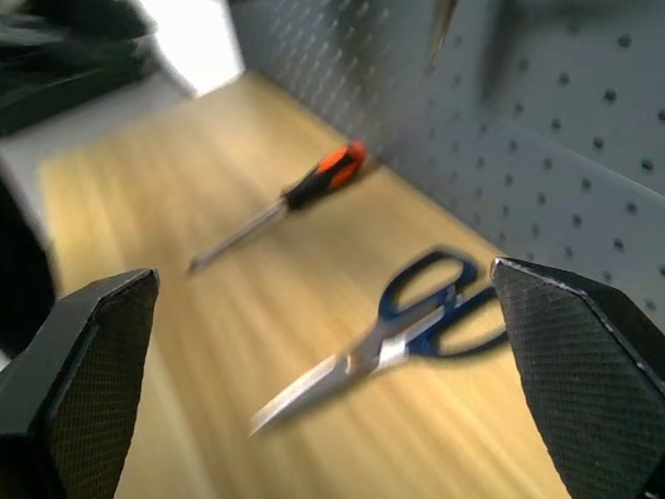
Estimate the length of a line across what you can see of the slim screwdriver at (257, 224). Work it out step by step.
Actual span ≈ 18.7 cm
Endpoints: (191, 272), (364, 149)
Apparent span = √((364 − 191)² + (272 − 149)²) = 212 px
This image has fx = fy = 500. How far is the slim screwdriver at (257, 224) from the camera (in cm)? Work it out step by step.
Depth = focal length × actual span ÷ apparent span = 500 × 18.7 ÷ 212 = 44.1 cm
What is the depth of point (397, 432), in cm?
26.7
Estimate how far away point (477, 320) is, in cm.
30.7
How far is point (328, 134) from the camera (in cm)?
50.9
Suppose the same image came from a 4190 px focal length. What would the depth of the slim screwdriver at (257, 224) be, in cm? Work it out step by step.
Depth = focal length × actual span ÷ apparent span = 4190 × 18.7 ÷ 212 = 369.6 cm
